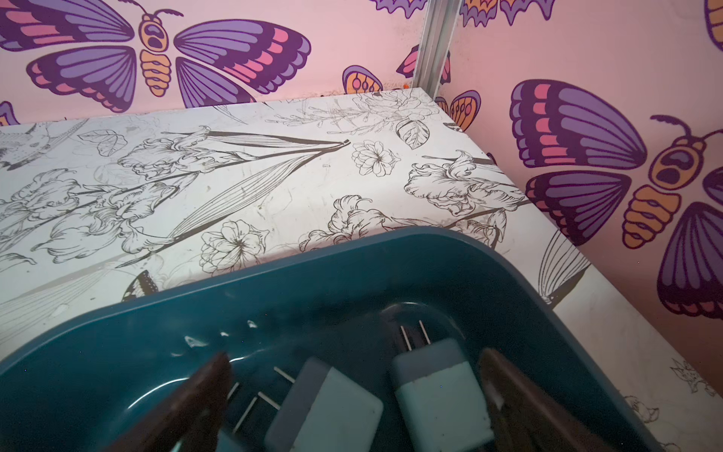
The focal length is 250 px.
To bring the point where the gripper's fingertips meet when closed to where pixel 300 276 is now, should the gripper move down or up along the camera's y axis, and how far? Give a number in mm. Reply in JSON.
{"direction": "up", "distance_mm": 22}

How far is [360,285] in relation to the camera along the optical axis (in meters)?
0.16

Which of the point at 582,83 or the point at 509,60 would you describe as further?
the point at 509,60

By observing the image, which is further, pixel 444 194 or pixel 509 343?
pixel 444 194

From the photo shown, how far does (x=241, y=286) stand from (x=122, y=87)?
400 millimetres

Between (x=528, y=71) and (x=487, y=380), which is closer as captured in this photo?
(x=487, y=380)

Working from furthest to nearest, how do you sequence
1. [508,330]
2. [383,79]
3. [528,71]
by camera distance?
[383,79], [528,71], [508,330]

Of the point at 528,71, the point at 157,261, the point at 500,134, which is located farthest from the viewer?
the point at 500,134

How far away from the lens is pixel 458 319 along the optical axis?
17.8 cm

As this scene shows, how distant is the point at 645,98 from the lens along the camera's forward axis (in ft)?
0.68

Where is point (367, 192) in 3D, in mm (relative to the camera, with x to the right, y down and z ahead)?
(13, -30, 277)

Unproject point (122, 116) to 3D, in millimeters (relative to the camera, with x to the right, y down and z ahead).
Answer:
(-314, -132, 340)

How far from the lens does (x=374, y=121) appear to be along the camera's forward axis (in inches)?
14.63

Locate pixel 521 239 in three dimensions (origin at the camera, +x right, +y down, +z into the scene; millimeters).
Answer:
(160, 16, 246)

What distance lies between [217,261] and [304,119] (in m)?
0.23

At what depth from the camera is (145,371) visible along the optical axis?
0.14 m

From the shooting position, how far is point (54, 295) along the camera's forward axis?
0.610ft

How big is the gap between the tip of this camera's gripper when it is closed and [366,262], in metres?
0.06

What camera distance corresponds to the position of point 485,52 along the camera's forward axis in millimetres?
357

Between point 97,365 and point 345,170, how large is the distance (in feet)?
0.79

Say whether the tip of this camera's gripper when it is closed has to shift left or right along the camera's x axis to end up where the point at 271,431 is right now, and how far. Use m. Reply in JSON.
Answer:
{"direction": "left", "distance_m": 0.041}

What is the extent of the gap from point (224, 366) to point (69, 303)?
18.9cm

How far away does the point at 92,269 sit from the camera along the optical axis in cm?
20.0

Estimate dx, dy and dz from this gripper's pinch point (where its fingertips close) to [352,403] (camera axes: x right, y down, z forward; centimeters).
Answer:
(-0.3, 3.6, 3.5)

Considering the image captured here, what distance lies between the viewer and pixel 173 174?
10.83 inches

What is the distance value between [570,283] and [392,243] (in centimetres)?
17.9

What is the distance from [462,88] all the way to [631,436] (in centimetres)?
42.4
